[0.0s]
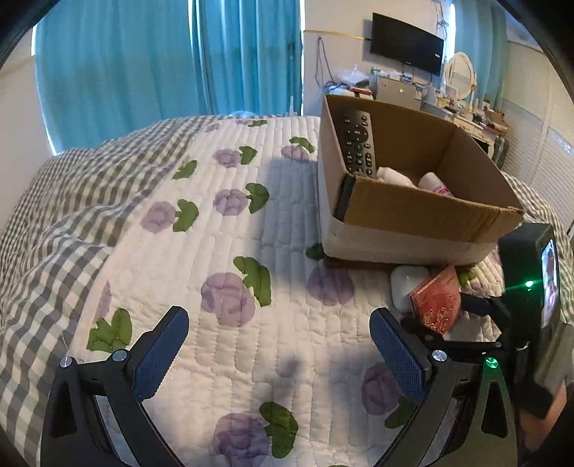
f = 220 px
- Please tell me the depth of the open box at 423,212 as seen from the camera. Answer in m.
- 0.134 m
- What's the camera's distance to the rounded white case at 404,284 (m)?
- 0.185 m
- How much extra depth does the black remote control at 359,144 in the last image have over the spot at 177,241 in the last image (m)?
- 0.043 m
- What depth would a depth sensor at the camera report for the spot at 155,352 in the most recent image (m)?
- 0.069 m
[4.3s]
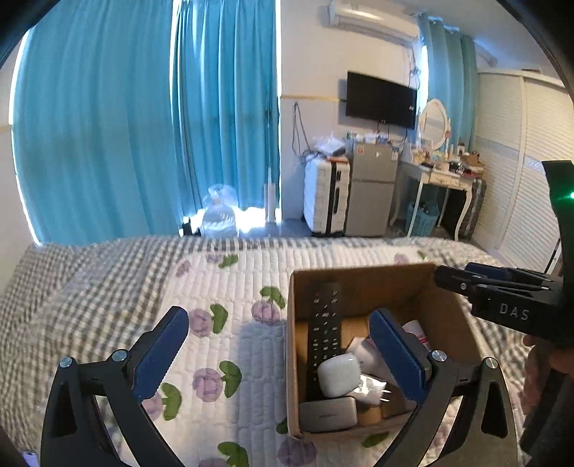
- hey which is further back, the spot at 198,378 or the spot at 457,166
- the spot at 457,166
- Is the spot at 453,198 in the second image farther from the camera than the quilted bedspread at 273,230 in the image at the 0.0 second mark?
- yes
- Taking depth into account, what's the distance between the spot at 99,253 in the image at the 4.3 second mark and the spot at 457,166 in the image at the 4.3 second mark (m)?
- 2.536 m
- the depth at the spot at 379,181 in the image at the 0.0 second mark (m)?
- 0.124 m
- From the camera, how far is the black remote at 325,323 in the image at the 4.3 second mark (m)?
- 0.247 m
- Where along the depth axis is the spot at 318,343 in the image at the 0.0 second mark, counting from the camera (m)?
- 0.168 m
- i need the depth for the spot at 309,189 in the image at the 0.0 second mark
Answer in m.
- 0.271 m
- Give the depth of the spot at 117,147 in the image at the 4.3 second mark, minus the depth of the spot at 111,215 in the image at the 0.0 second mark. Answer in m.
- 0.724 m
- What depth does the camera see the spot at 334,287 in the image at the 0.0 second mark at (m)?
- 0.201 m
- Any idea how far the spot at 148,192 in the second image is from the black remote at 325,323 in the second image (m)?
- 1.501 m
